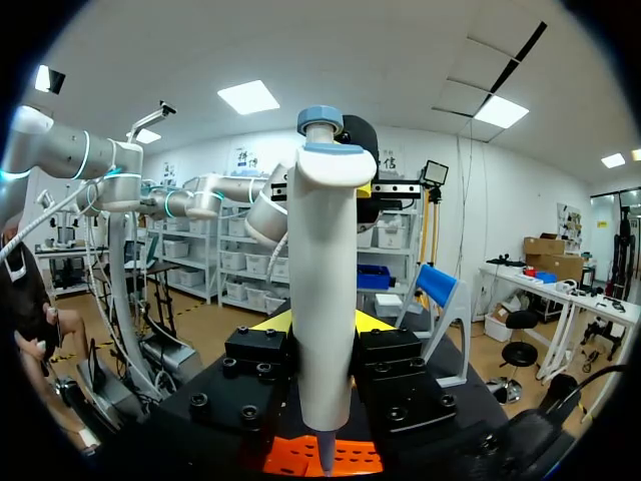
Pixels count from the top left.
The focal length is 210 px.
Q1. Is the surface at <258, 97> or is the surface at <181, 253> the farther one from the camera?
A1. surface at <181, 253>

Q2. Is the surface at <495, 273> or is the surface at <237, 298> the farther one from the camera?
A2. surface at <237, 298>

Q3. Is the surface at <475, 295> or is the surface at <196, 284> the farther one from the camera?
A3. surface at <196, 284>

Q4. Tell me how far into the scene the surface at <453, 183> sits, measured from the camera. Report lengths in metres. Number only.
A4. 2.47

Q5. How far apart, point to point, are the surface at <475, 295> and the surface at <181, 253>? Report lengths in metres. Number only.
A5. 4.52

